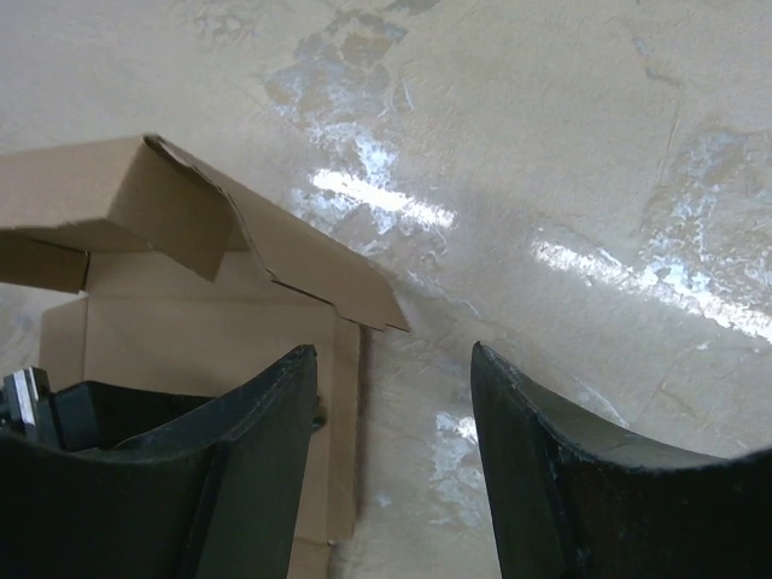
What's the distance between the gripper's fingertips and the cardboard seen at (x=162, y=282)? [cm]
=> 21.2
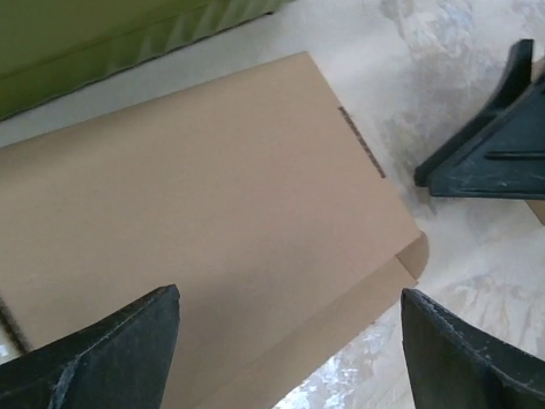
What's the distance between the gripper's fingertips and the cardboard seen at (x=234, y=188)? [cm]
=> 8.9
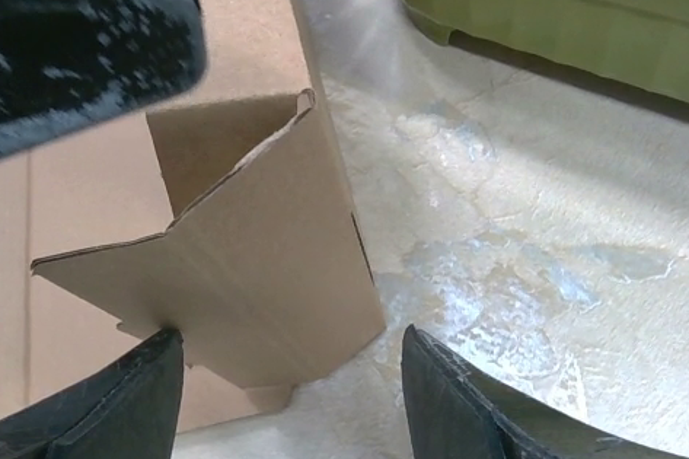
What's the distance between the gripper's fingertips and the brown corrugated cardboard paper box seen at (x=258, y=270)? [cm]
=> 2.7
